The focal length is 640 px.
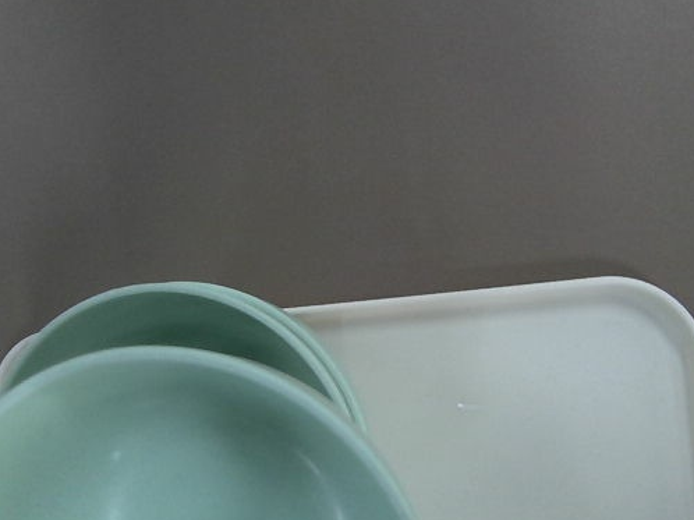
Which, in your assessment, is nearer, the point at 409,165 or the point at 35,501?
the point at 35,501

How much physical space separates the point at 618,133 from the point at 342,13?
0.409 ft

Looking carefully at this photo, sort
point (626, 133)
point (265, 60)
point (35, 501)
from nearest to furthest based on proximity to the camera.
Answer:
point (35, 501), point (626, 133), point (265, 60)

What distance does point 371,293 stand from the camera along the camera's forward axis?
0.899 feet

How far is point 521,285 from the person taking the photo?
0.259 meters

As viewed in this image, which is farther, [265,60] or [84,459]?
[265,60]

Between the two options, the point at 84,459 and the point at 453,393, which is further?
the point at 453,393

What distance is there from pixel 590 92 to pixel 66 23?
0.237 metres

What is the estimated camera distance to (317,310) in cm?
27.7

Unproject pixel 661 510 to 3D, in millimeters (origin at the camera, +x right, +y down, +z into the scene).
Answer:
(123, 98, 244)

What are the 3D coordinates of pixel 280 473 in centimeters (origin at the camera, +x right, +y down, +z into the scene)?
(-2.1, 6.9, 20.8)

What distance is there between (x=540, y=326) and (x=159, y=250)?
17.1 centimetres

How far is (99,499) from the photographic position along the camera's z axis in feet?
0.672

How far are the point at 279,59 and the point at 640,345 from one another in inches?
7.54

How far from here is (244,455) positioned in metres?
0.208

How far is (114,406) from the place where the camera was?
20.0 cm

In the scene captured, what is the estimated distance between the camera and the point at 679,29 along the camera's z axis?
0.246 meters

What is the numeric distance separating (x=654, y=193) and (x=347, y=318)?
0.133 m

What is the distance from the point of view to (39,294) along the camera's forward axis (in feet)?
1.022

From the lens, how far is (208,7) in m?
0.292

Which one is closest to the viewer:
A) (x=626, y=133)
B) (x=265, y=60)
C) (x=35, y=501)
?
(x=35, y=501)

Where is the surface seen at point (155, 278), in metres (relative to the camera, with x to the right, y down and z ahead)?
(-0.087, 0.008, 0.297)

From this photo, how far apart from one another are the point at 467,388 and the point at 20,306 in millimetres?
213
